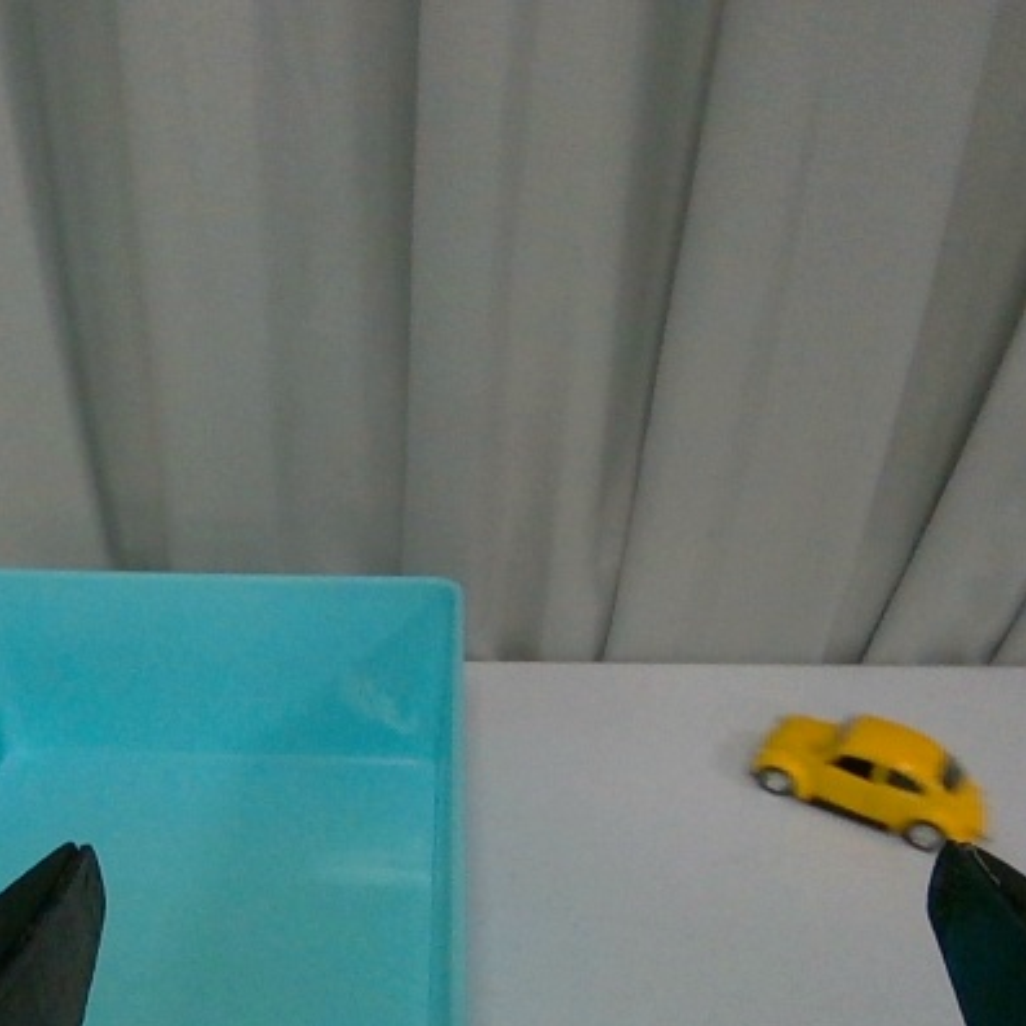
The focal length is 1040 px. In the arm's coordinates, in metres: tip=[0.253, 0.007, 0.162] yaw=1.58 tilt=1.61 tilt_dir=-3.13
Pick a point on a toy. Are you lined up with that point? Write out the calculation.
Toy: pixel (869, 776)
Spot straight below the gripper: below the picture
Gap right in the picture ≈ 0.211 m
Gap up in the picture ≈ 0.314 m
Picture right, in the arm's axes = (cos(yaw), sin(yaw)) = (cos(1.58), sin(1.58)) = (-0.009, 1.000)
Picture up, in the arm's axes = (-sin(yaw), cos(yaw)) = (-1.000, -0.009)
Move = gap right × picture right + gap up × picture up = 0.211 × (-0.009, 1.000) + 0.314 × (-1.000, -0.009) = (-0.316, 0.208) m
Target = tip + move = (0.253, 0.007) + (-0.316, 0.208) = (-0.063, 0.215) m
Distance to move = √((-0.316)² + 0.208²) = 0.378 m
Lined up (within 0.02 m)? 0.378 ≥ 0.02, so no
